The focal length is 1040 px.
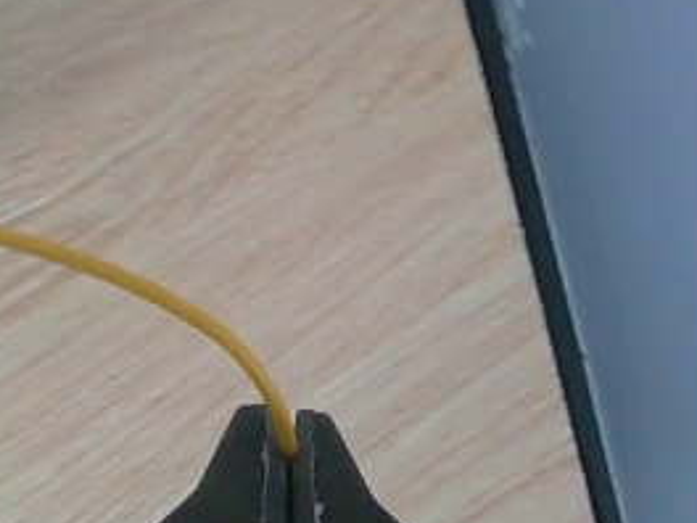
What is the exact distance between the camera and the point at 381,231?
267 mm

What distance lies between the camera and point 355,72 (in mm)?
257

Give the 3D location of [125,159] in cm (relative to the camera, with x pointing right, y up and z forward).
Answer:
(-4.6, 2.1, 21.4)

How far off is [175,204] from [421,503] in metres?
0.113

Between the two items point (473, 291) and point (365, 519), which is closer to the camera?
point (365, 519)

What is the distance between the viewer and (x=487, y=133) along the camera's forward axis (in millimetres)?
293

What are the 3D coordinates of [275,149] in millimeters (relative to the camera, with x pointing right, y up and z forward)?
(-17, 26, 241)

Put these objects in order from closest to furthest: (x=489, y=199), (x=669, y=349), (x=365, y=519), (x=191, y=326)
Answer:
(x=365, y=519) < (x=191, y=326) < (x=489, y=199) < (x=669, y=349)

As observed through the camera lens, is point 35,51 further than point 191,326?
No

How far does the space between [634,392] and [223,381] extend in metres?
0.223

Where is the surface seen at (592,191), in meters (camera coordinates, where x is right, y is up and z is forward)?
(0.087, 0.025, 0.376)

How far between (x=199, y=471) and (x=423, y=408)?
74 mm

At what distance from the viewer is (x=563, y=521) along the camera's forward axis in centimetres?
32.9

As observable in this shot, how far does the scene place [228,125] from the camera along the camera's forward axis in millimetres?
232

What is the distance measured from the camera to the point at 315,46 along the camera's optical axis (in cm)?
24.8

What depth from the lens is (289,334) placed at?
0.247 m

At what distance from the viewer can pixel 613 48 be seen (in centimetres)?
34.7

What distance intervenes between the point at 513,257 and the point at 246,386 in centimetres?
10.1

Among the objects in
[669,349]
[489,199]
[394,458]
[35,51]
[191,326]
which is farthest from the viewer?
[669,349]

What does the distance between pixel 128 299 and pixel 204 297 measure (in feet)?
0.064

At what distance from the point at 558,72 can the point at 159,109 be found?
0.186 metres

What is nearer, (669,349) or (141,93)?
(141,93)

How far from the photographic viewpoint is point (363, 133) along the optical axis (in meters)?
0.260
